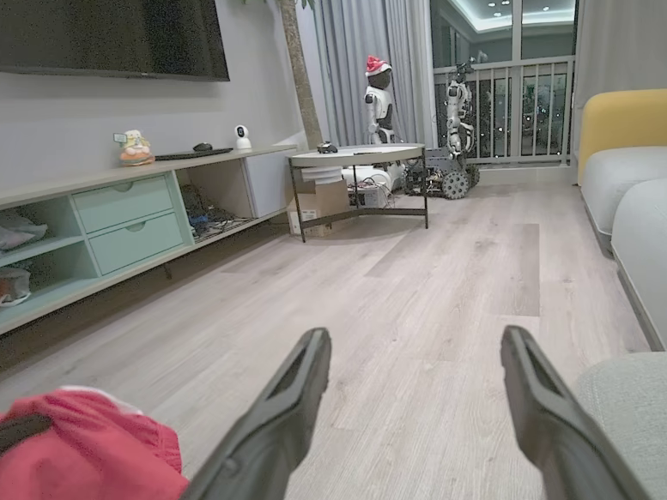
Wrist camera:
(1) Based on this photo, what's the distance between the TV cabinet seen at x=77, y=221 and point x=139, y=159, in m? Just the number.
Solution: 0.58
(2) whats closer to the camera the TV cabinet seen at x=77, y=221 or point x=126, y=286
Solution: TV cabinet seen at x=77, y=221
(3) What's the depth of point x=280, y=27 in this frame, in m? Just the number.
Solution: 3.16
(4) From where this photo was taken, how far away is point x=657, y=448, in m? Just the number.
Solution: 0.31
(5) How much extra depth does point x=266, y=32 have over point x=108, y=17, in m? Just the number.
Solution: 1.05
(6) What is the distance between point x=126, y=286 and point x=108, y=17, measured point to point, in m? Just the number.
Solution: 1.16
(7) Quick check: how far is point x=59, y=216 from point x=657, y=448, in m? Just the number.
Solution: 1.81
(8) Can you tell how far point x=59, y=216 is from the camera, in m? Just the number.
Solution: 1.64
